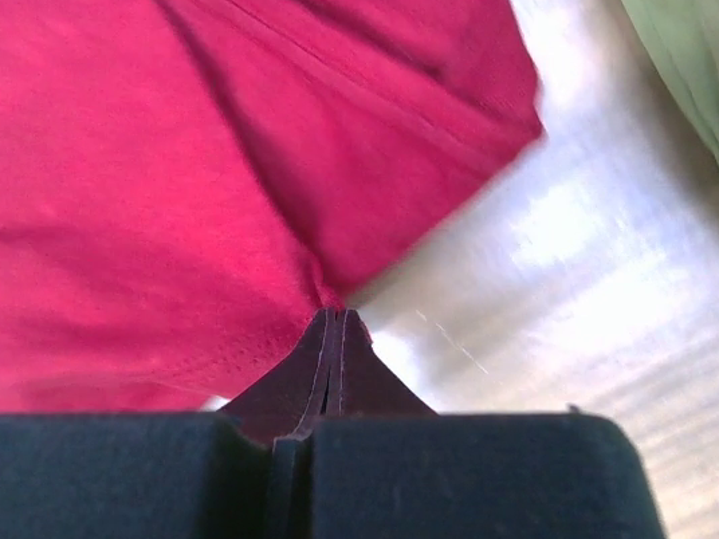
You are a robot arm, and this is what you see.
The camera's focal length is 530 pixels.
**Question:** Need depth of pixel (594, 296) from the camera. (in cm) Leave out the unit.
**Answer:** 16.5

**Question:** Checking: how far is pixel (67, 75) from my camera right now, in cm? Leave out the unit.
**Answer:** 16.5

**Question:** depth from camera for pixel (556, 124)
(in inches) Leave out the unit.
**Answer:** 6.0

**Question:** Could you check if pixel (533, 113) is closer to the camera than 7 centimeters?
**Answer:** no

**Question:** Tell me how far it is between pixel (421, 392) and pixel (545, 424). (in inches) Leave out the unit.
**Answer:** 6.0

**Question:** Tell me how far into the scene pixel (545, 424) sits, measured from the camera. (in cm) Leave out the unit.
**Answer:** 3.4

